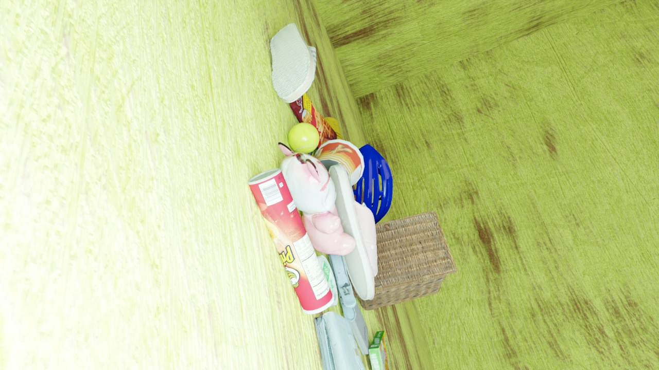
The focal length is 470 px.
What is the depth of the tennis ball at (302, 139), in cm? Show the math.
Edges: (287, 138), (319, 138)
Physical span parallel to the image plane ≈ 6.7 cm
Apparent span = 319 − 287 = 32 px
Distance = focal length × physical span ÷ apparent span = 470 × 6.7 ÷ 32 = 98.4 cm
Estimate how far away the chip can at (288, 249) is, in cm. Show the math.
Edges: (262, 172), (322, 311)
Physical span parallel to the image plane ≈ 22.0 cm
Apparent span = √((322 − 262)² + (311 − 172)²) = 151 px
Distance = focal length × physical span ÷ apparent span = 470 × 22.0 ÷ 151 = 68.5 cm
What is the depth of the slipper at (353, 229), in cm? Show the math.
Edges: (333, 165), (368, 299)
Physical span parallel to the image plane ≈ 27.3 cm
Apparent span = √((368 − 333)² + (299 − 165)²) = 138 px
Distance = focal length × physical span ÷ apparent span = 470 × 27.3 ÷ 138 = 93.0 cm
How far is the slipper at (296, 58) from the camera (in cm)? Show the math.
Edges: (290, 23), (295, 101)
Physical span parallel to the image plane ≈ 17.5 cm
Apparent span = √((295 − 290)² + (101 − 23)²) = 78 px
Distance = focal length × physical span ÷ apparent span = 470 × 17.5 ÷ 78 = 105.4 cm
